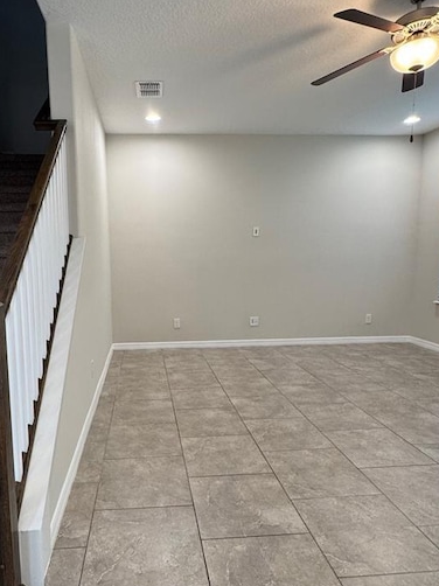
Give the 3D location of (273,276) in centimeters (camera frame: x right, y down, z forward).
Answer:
(69, -21, 547)

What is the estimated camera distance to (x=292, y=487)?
2174 millimetres

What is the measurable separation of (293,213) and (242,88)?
2.05 m

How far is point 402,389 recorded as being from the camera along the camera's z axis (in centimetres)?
390

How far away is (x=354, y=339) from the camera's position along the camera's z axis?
5.79 metres

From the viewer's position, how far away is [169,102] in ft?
13.1

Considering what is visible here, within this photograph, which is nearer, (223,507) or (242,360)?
(223,507)

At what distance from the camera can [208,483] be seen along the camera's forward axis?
214cm

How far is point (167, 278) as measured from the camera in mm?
5130

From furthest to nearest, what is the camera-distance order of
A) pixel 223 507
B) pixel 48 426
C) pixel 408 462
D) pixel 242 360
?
pixel 242 360 → pixel 408 462 → pixel 223 507 → pixel 48 426

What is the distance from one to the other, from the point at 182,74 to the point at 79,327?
238 centimetres

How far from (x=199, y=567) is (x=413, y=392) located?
2.93 m

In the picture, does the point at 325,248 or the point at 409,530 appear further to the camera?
the point at 325,248

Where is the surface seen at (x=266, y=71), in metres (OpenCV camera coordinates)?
(0.36, -1.86, 3.44)

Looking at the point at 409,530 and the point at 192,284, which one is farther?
the point at 192,284

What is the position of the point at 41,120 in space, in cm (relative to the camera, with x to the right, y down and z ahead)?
(-114, -108, 236)

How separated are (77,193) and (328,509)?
242cm

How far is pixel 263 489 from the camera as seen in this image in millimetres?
2128

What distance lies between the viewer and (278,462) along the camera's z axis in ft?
7.95

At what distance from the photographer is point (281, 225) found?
5.44 meters

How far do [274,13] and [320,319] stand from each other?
3889 millimetres

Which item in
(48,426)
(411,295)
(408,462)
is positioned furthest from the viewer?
(411,295)

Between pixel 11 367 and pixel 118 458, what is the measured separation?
4.18 feet
